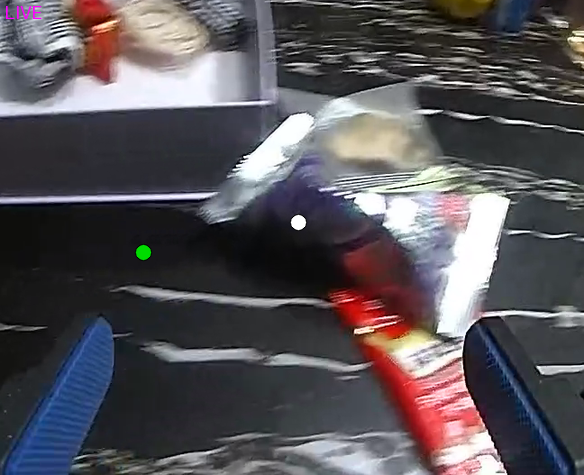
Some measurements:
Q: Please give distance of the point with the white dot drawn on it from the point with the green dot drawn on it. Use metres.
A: ~0.080 m
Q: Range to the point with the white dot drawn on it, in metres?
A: ~0.233 m
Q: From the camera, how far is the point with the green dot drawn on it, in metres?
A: ~0.260 m
